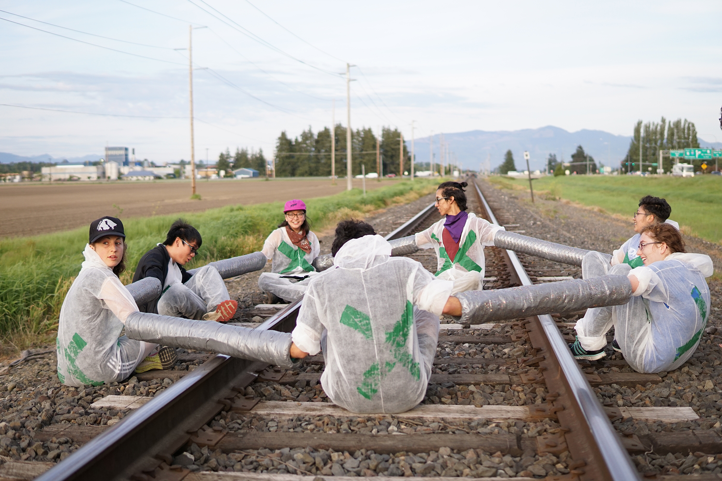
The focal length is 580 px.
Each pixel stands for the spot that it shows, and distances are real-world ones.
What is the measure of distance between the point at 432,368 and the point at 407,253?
209 cm

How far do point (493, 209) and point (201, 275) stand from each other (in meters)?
16.8

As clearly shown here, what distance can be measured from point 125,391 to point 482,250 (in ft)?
11.3

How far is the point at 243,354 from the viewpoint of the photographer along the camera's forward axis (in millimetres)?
3473

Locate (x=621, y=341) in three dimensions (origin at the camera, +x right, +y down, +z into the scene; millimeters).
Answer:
(1780, 690, 3992)

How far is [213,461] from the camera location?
9.52 feet

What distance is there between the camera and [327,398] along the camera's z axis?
3.76 meters

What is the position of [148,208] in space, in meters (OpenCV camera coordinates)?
(-12.34, -1.89, 34.03)

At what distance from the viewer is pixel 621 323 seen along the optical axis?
3.95 metres

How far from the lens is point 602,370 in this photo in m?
4.11

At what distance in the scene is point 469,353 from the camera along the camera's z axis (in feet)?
15.1

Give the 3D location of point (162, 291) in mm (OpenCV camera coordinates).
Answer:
(-1805, 464, 5332)

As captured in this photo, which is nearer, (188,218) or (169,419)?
(169,419)

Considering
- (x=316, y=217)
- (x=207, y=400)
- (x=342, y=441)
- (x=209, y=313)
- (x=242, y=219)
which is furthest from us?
(x=316, y=217)

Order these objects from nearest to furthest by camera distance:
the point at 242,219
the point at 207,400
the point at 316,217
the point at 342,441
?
the point at 342,441 → the point at 207,400 → the point at 242,219 → the point at 316,217

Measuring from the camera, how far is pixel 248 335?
11.3ft

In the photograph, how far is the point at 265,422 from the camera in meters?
3.38

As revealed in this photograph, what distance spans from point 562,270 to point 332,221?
32.4ft

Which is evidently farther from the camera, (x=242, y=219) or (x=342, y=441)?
(x=242, y=219)

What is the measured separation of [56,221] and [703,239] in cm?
2450

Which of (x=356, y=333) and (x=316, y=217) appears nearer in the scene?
(x=356, y=333)

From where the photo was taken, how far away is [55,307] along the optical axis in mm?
6820

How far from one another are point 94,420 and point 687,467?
126 inches
